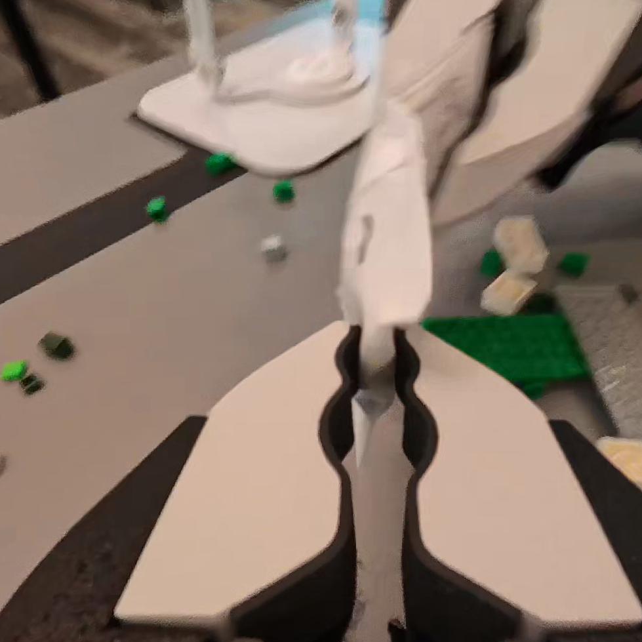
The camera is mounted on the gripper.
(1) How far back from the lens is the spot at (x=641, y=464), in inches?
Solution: 6.8
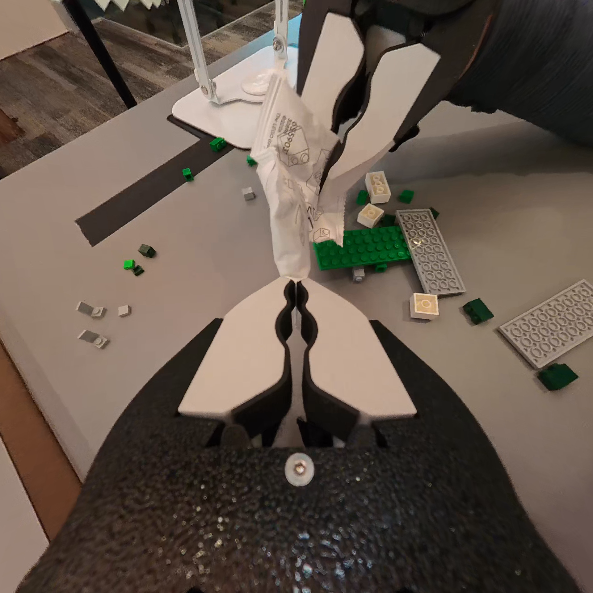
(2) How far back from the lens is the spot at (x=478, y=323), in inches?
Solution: 7.0
